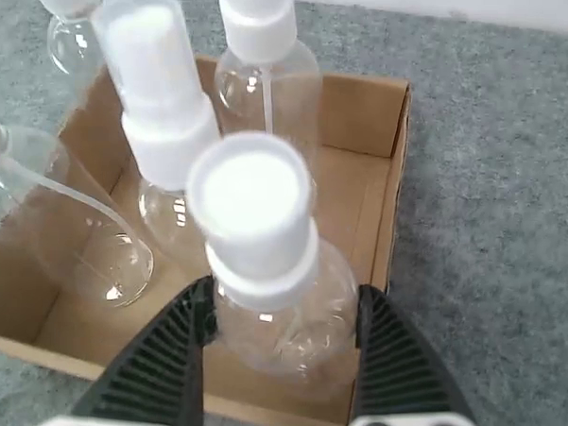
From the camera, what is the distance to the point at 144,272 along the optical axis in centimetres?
23.0

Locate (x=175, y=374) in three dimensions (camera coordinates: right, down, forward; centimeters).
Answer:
(-2.4, 3.5, 9.3)

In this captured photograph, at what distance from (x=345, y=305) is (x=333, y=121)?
15.0 cm

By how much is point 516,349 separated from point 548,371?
0.015 m

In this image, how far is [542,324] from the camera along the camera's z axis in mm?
194

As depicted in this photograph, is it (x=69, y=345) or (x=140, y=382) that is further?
(x=69, y=345)

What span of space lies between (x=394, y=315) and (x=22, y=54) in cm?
35.1

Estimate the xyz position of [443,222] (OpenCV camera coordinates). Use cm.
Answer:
(8.3, 0.5, 22.1)

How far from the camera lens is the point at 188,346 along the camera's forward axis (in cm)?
10.2

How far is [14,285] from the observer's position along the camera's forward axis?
20.2 centimetres

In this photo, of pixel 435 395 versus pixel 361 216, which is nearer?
pixel 435 395

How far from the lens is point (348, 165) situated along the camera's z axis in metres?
0.256

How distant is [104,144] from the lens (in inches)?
9.80

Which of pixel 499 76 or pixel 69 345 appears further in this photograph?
pixel 499 76

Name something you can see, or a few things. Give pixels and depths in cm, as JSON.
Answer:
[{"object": "box", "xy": [360, 113], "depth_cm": 23.7}]

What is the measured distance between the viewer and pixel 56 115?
30.4cm

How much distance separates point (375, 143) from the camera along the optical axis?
25.0 centimetres

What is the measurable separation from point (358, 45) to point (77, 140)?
0.186m
